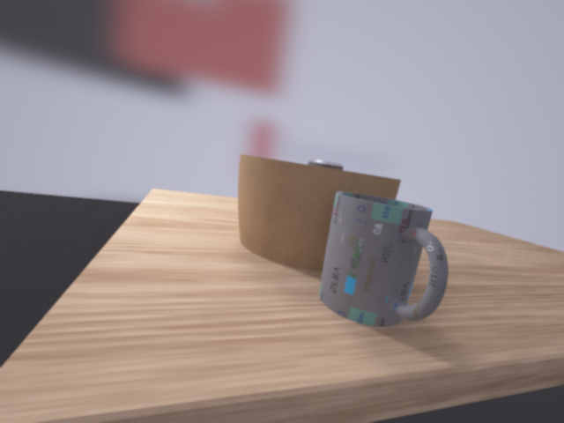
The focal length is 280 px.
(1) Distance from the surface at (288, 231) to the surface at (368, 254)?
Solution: ~10.6 cm
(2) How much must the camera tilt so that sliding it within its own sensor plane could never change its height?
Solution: ~80 degrees
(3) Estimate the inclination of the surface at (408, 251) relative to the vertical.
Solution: ~1 degree
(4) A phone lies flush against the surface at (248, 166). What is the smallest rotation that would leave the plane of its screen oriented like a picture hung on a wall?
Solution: ~2 degrees
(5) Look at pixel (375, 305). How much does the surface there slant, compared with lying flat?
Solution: ~88 degrees
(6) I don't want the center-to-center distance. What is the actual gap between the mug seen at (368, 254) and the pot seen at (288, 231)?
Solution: ~1.2 cm
